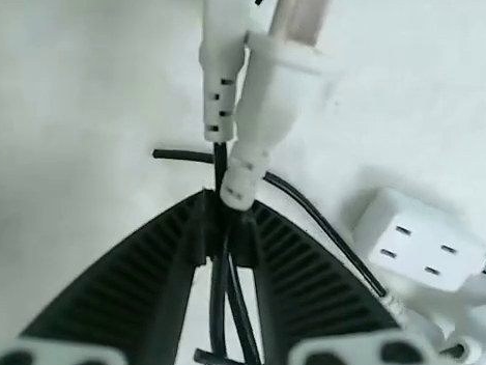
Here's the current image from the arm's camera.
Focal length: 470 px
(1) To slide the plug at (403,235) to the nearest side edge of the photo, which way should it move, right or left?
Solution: right
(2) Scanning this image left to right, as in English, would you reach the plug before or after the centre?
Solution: after
